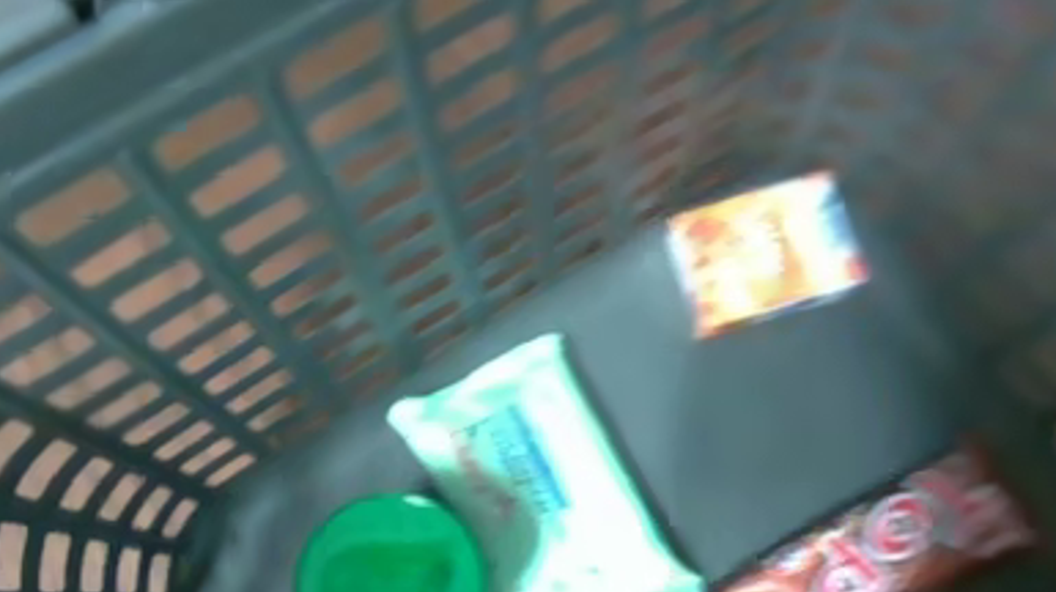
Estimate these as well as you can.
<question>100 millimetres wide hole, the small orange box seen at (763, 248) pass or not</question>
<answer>Yes.</answer>
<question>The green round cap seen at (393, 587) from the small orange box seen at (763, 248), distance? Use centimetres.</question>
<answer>22.4</answer>
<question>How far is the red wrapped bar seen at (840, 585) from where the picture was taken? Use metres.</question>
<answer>0.366</answer>
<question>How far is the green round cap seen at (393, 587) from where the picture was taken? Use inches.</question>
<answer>12.0</answer>
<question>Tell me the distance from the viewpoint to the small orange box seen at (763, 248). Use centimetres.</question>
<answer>39.8</answer>
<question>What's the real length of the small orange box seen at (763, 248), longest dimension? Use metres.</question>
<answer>0.081</answer>
